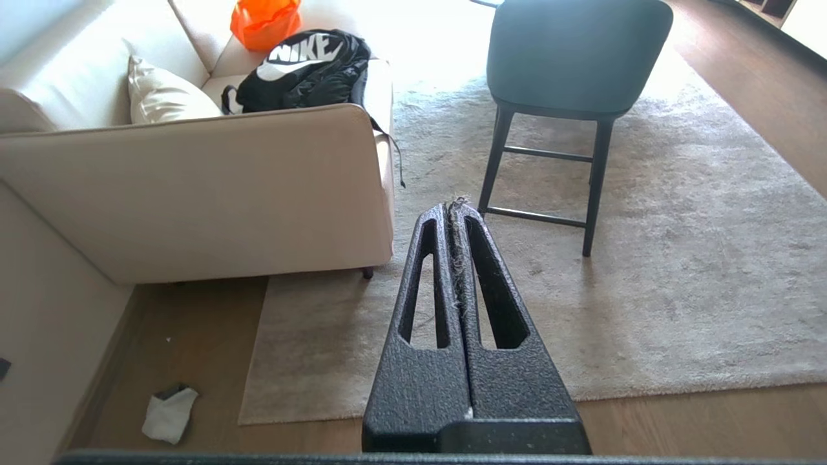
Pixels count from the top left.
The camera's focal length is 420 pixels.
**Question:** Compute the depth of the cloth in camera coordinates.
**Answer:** About 109.5 cm

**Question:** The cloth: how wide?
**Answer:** About 11.3 cm

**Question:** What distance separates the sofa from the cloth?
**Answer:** About 60.8 cm

